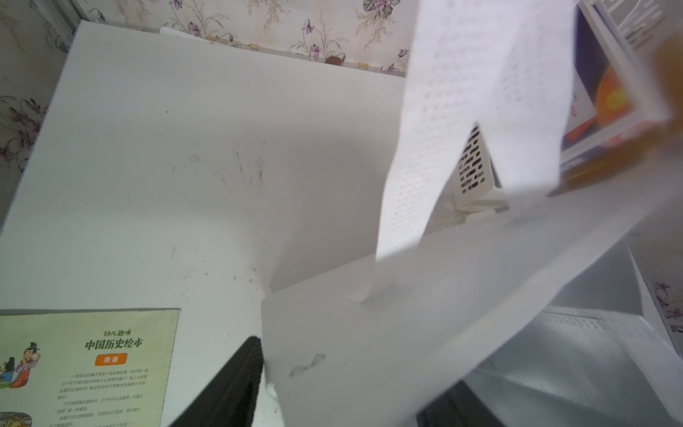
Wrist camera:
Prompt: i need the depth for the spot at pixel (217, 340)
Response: around 30.2 cm

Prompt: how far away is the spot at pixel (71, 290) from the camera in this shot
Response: around 28.5 cm

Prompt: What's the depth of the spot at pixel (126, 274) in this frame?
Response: around 30.2 cm

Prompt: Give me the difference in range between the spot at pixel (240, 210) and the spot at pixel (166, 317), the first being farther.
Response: around 6.5 cm

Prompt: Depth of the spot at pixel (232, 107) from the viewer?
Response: around 41.7 cm

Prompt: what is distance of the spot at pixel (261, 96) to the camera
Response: around 43.8 cm

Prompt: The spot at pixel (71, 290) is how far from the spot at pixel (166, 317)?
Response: around 11.2 cm

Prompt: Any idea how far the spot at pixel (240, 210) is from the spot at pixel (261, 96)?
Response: around 20.9 cm

